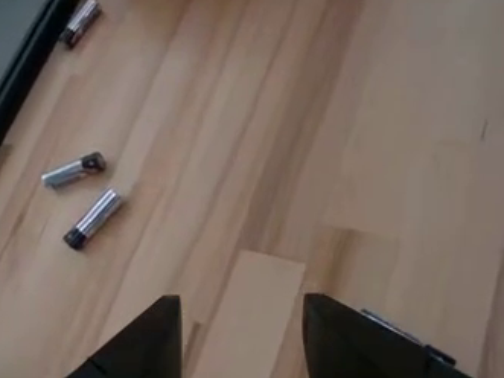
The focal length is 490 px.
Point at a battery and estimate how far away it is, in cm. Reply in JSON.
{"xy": [107, 205], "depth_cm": 34.4}
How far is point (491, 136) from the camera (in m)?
0.269
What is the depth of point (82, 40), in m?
0.449
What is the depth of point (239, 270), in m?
0.296
